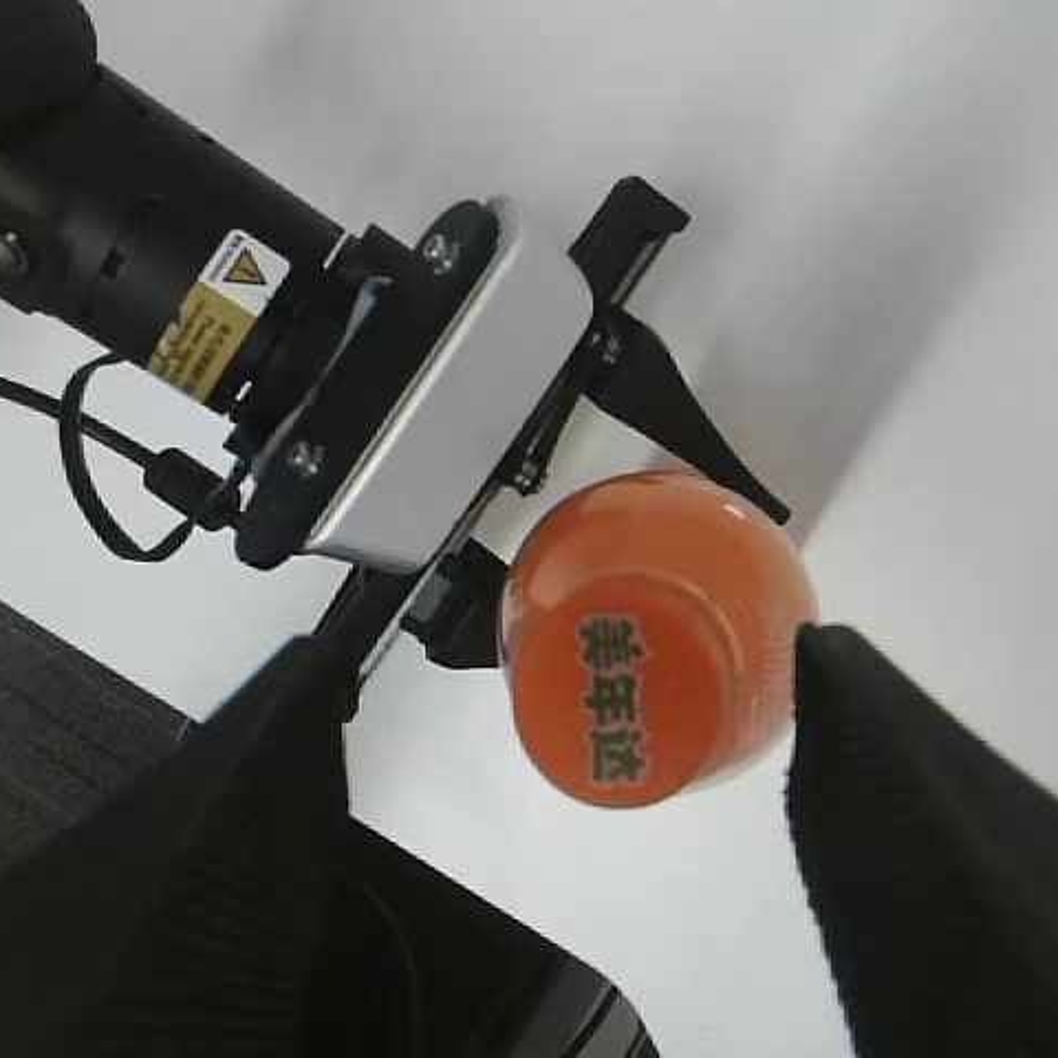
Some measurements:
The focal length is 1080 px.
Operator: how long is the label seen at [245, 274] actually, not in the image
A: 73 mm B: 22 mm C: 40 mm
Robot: C
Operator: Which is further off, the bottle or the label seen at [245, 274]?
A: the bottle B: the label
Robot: B
